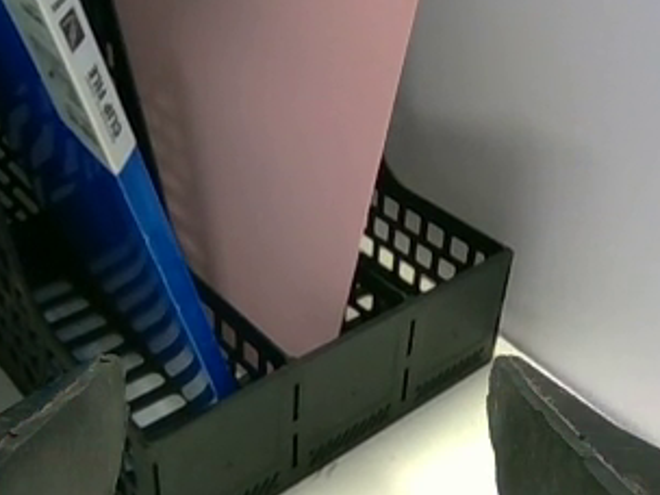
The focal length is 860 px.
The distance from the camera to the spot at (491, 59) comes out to 51 centimeters.
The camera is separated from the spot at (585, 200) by 48 centimeters.
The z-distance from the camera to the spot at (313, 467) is 46 centimeters.
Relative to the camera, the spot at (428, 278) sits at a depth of 57 centimeters.
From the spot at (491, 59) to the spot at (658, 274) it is 16 centimeters.
